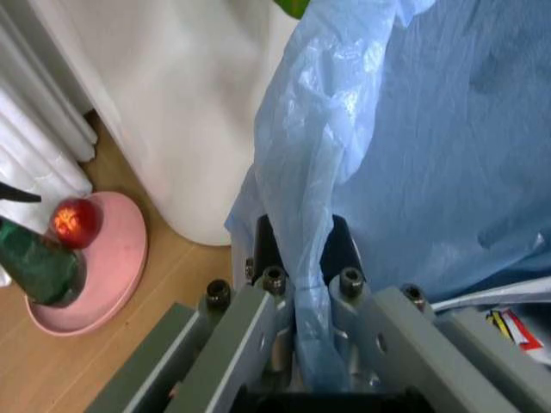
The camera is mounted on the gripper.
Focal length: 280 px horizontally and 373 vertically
**what is distance of the light-blue bag near (413,155) to the camera
I need it in mm.**
Approximately 201 millimeters.

**Is the camera closer to the spot at pixel (162,354) than to the spot at pixel (31,338)? (yes/no)**
Yes.

**Compute the depth of the spot at pixel (177,83) in camera coordinates. I need it in mm.**
Approximately 276 millimeters.

**Report the depth value at the pink saucer near (103,275). I need it in mm.**
Approximately 492 millimeters.

**Tell me which of the spot at pixel (196,202) and the spot at pixel (486,233) sits nearer to the lens.**
The spot at pixel (486,233).

**I want the one farther from the camera, the spot at pixel (400,158) or the spot at pixel (154,314).**
The spot at pixel (154,314).

**Distance between the light-blue bag near (413,155) and the spot at pixel (486,233) please
I need it in mm.**
Approximately 68 millimeters.

